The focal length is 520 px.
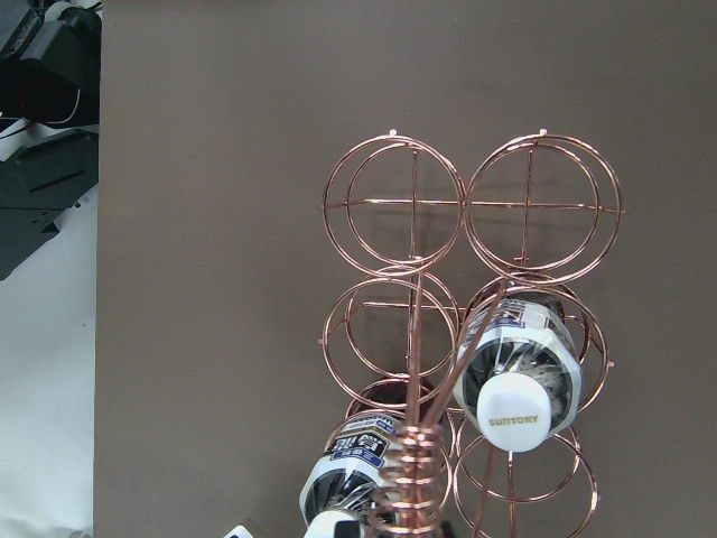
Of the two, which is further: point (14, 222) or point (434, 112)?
point (14, 222)

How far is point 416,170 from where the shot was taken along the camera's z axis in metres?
0.44

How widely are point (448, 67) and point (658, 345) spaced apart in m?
0.28

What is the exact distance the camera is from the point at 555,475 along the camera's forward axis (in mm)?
443

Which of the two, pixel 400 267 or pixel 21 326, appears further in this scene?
pixel 21 326

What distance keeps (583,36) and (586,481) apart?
0.36m

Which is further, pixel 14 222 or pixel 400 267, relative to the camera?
pixel 14 222

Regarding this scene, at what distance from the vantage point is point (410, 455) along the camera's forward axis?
0.23 m

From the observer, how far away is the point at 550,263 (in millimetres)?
428

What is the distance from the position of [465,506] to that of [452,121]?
33.1 centimetres

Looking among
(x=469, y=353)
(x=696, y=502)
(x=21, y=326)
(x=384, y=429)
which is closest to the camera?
(x=469, y=353)

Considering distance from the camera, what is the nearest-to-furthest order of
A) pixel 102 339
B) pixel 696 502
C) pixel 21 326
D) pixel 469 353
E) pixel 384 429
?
pixel 469 353 < pixel 384 429 < pixel 696 502 < pixel 102 339 < pixel 21 326

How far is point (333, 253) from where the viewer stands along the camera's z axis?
45.6 cm

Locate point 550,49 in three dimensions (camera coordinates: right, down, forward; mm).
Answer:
(152, -177, 414)

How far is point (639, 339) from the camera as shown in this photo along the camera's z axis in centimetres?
42.2

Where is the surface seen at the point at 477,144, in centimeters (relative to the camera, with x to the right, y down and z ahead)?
(9.8, -10.5, 42.9)

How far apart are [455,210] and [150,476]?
382 millimetres

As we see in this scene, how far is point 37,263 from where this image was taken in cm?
61.7

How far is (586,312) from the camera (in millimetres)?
425

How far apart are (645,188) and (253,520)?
450 mm

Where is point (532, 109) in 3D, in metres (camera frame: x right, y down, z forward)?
(0.140, -0.131, 0.420)

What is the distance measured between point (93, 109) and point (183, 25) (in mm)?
142

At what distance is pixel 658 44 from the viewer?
15.80 inches
